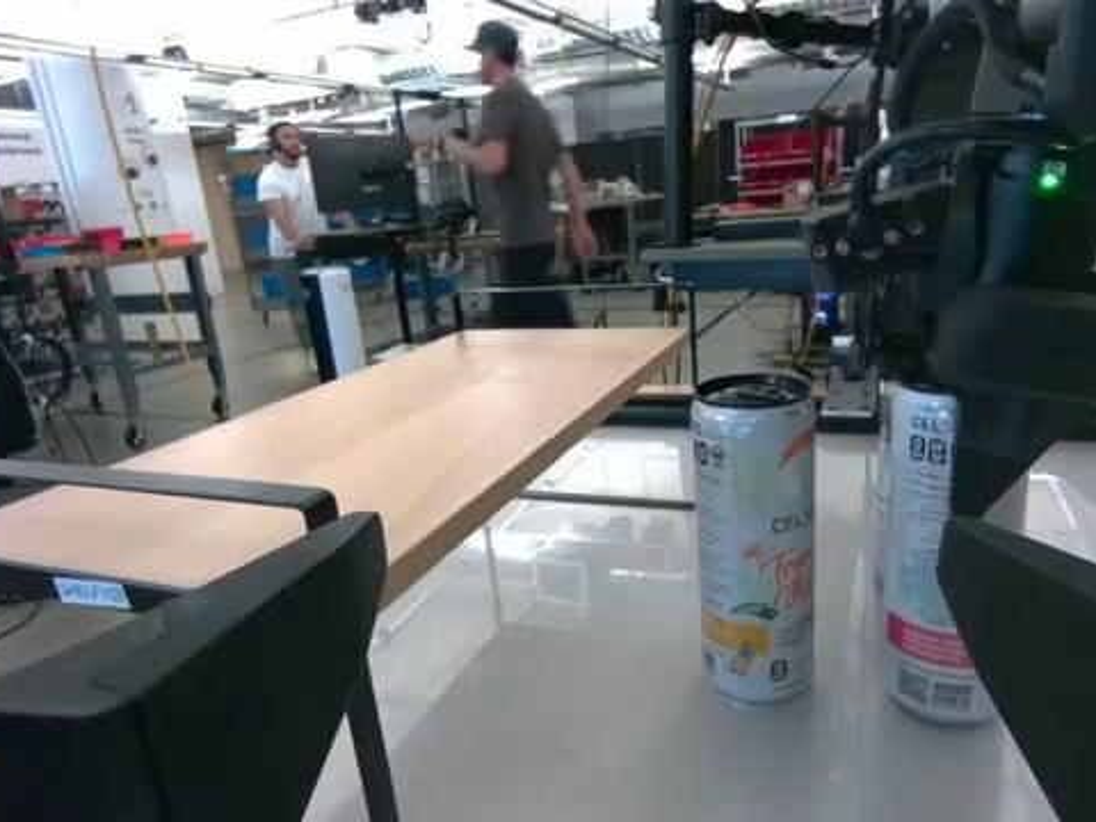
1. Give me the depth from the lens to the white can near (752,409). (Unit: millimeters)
I'd say 325 millimeters.
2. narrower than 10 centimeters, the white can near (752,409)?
yes
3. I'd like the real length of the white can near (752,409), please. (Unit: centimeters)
I'd say 16.4 centimeters.
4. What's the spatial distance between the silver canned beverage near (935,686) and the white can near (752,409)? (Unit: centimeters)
Close to 15.4 centimeters.
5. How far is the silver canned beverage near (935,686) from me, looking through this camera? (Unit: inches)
Depth: 13.3 inches.
